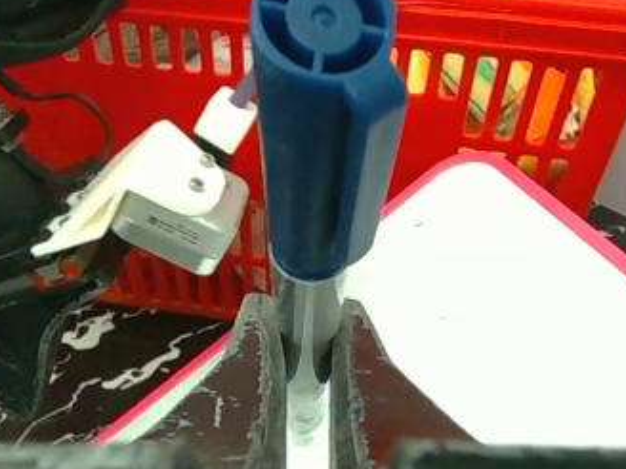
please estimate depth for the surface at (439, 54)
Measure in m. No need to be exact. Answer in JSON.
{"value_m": 0.34}
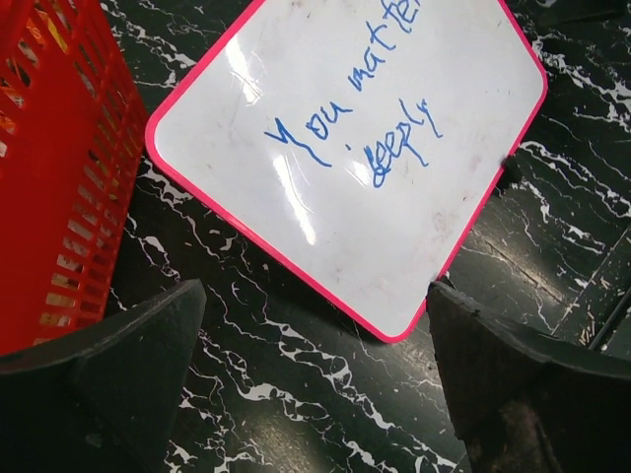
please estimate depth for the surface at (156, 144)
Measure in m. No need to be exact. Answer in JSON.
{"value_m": 0.24}
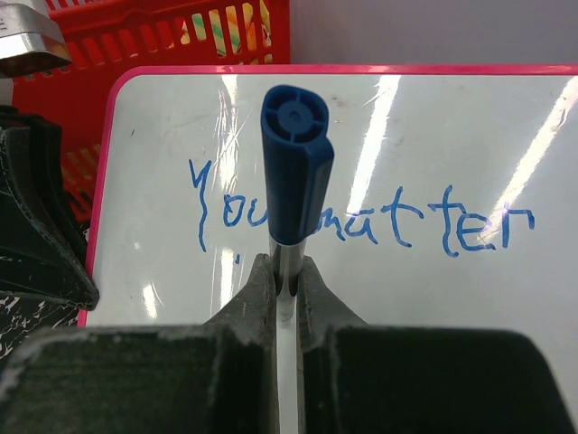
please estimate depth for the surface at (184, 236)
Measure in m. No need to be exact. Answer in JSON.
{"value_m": 0.23}
